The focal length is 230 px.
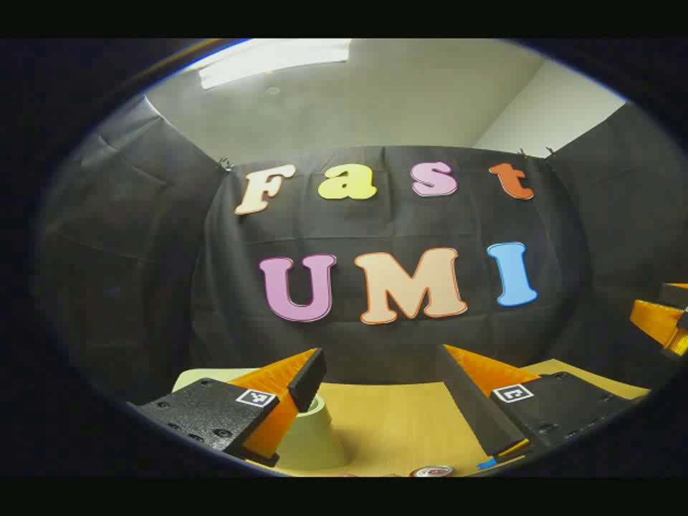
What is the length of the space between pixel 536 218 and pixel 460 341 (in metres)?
0.622

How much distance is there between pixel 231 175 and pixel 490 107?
2.455 meters

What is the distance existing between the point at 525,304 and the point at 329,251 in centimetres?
74.5

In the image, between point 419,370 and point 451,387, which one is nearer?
point 451,387

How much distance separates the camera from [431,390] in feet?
2.228

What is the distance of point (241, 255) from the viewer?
34.31 inches

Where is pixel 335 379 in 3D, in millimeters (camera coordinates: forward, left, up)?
(714, 49, -497)

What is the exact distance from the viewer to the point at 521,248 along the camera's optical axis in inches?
24.26

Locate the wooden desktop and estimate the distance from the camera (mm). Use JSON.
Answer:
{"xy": [393, 430], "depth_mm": 432}

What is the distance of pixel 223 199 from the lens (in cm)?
102.0

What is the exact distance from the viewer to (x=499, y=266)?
2.060 feet

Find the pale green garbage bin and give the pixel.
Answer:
(310,430)

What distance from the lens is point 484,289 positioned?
634 mm

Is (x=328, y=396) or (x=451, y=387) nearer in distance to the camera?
(x=451, y=387)

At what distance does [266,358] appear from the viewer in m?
0.785

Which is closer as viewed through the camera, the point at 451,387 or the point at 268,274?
the point at 451,387

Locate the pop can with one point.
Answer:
[432,471]

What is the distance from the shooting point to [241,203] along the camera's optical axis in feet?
3.242

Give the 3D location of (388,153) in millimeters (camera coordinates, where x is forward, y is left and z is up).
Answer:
(930, -187, 553)

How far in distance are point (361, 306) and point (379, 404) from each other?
0.389 meters
